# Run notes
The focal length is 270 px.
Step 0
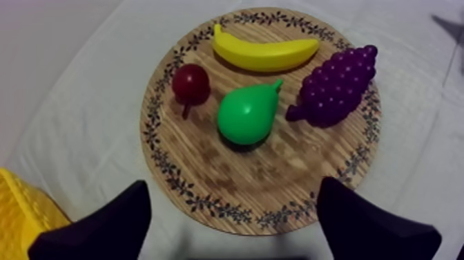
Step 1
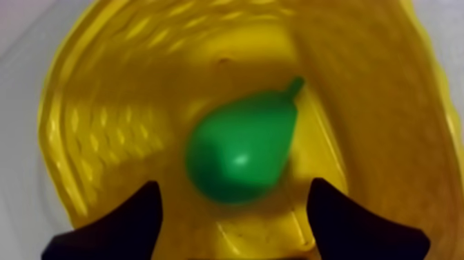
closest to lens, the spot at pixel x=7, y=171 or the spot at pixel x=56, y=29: the spot at pixel x=56, y=29
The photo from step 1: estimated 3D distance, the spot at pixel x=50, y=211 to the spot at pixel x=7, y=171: 12.1 cm
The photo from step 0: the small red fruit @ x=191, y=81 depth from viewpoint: 33.4 cm
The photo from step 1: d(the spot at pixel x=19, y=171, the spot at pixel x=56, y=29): 20.9 cm
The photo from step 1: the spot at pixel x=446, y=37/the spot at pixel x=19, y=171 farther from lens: the spot at pixel x=19, y=171
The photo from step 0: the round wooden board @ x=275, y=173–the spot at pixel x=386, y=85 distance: 20.3 cm
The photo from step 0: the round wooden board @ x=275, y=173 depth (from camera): 32.1 cm
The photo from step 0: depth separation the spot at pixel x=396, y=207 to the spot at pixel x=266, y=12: 11.4 cm
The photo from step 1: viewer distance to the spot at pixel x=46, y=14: 25.1 cm
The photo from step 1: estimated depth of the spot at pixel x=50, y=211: 28.2 cm
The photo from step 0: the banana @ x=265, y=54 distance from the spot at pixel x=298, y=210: 19.7 cm
